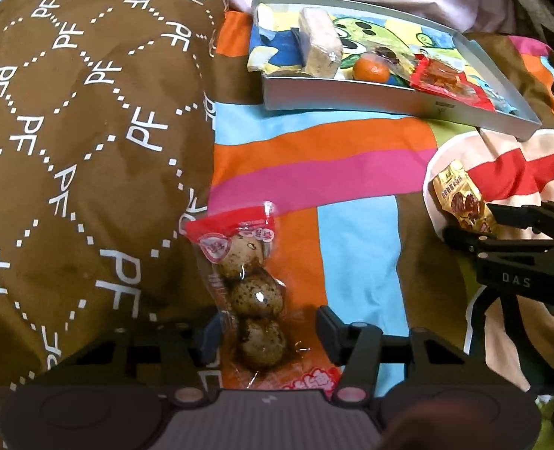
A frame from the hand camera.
**Question:** Given the spot at (x=278, y=387) and the gold packet at pixel (x=455, y=196), return the one closer to the camera.
**Answer:** the spot at (x=278, y=387)

**Question:** The brown patterned pillow at pixel (x=62, y=156) or the red packet at pixel (x=444, y=81): which one is farther away from the camera?
**Answer:** the red packet

**Question:** distance camera the wrapped cake bar at pixel (x=320, y=48)
**Answer:** 18.5 cm

**Question:** dist the red packet at pixel (x=444, y=81) to the tray at pixel (x=343, y=96)?
**Answer:** 11.9 cm

**Question:** What's the distance to the spot at (x=96, y=279) from the camera position?
**Answer:** 11.3 cm

**Question:** the depth at the tray at pixel (x=343, y=96)?
**Answer:** 20.8 cm

**Question:** How much distance separates the camera from the spot at (x=360, y=108)?
**Answer:** 22.1 cm

